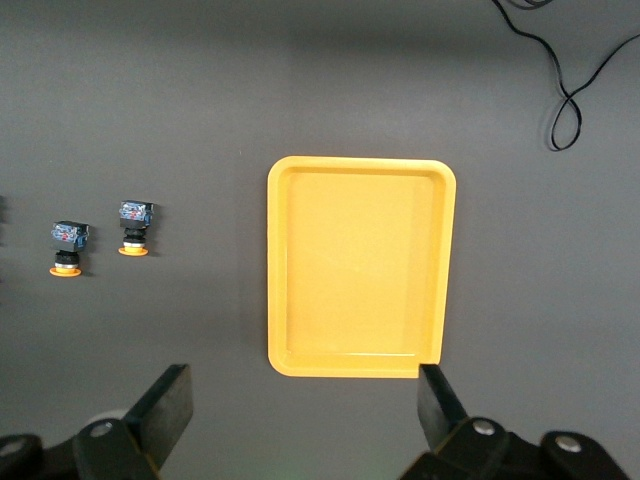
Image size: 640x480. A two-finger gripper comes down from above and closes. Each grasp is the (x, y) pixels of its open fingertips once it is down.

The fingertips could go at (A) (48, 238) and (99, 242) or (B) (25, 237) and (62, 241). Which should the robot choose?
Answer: A

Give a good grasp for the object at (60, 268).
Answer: [[52, 244], [94, 254]]

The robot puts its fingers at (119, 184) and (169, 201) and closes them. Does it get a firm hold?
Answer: No

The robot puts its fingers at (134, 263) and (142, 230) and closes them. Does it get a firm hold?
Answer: No

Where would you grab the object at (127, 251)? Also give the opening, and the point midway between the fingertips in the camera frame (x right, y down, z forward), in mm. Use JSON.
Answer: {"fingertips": [[114, 223], [164, 226]], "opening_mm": 75, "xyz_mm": [-274, -24, 575]}

